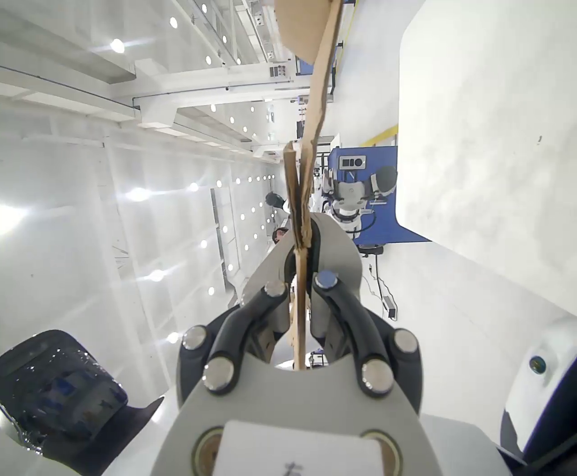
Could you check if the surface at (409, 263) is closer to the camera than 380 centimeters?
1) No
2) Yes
2
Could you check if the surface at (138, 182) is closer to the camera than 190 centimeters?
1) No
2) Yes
1
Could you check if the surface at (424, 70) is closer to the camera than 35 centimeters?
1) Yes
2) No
2
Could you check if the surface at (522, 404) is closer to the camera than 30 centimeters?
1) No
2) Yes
1
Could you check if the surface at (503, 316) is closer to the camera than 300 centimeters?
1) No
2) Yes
2
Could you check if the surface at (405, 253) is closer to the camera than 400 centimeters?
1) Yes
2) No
1
